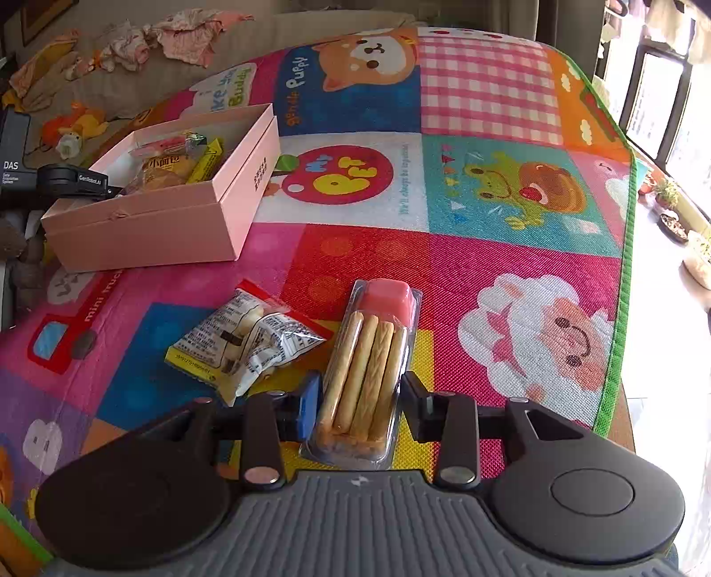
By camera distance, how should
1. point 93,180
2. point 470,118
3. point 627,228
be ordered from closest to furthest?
1. point 93,180
2. point 627,228
3. point 470,118

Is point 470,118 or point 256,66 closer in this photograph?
point 470,118

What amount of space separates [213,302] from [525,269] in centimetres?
22.9

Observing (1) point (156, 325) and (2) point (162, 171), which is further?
(2) point (162, 171)

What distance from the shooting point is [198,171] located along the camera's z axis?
0.852 ft

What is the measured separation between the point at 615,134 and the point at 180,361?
580mm

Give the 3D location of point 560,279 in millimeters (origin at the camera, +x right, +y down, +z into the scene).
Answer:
(157, -16, 227)

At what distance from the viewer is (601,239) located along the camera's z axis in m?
0.259

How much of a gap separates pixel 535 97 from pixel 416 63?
0.557ft

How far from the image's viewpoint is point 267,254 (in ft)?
0.798

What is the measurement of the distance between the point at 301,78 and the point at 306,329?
1.246 ft

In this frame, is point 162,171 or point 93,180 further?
point 162,171

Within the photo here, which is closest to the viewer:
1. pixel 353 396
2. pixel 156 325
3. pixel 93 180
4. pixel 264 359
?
pixel 353 396

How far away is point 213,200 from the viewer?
198 mm

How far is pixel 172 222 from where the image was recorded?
20.6cm

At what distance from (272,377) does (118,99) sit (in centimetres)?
152.4

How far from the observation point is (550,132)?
0.352m

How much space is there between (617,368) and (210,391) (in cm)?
25.6

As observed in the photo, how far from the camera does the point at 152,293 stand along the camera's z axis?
218 millimetres

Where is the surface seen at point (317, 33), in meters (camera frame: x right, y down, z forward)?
(-0.132, -0.842, 0.792)

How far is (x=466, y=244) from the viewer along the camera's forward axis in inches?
9.86

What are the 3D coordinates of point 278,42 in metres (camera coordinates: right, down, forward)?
(-0.259, -0.834, 0.814)

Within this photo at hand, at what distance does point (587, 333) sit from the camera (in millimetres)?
192
